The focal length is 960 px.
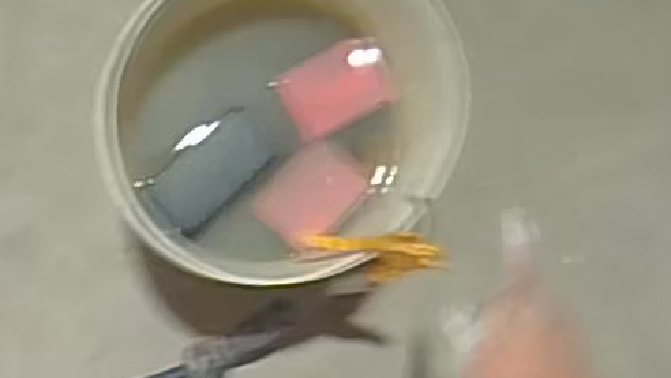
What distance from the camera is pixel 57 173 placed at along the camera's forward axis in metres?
1.11

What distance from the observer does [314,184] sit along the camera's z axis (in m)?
0.98

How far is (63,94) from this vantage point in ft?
3.70

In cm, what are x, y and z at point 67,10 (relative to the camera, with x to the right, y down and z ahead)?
(-32.3, -21.6, 113.7)

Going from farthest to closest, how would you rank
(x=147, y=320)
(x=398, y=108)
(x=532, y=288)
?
(x=147, y=320) → (x=398, y=108) → (x=532, y=288)

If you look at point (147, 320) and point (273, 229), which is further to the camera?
point (147, 320)

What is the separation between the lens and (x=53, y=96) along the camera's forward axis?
1.12 metres

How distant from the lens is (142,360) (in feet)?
3.60

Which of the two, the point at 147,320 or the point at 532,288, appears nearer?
the point at 532,288

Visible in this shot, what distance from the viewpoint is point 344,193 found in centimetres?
98.1

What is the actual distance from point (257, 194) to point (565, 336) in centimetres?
44.2

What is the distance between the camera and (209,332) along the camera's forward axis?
108.6 cm

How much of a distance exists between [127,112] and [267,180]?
158 millimetres

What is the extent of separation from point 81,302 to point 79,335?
3.8 cm

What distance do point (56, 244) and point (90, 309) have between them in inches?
3.35

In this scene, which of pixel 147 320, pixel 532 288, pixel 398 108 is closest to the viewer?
pixel 532 288

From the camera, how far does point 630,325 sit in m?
1.19

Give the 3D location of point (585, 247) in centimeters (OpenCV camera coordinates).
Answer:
(31.3, 7.3, 121.8)

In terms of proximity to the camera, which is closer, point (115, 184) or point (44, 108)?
point (115, 184)

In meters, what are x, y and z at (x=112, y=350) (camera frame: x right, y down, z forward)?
(-0.259, 0.187, 1.103)

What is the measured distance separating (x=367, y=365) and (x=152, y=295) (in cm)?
27.2

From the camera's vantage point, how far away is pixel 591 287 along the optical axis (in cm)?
120.3

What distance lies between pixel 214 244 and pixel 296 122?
0.495 feet
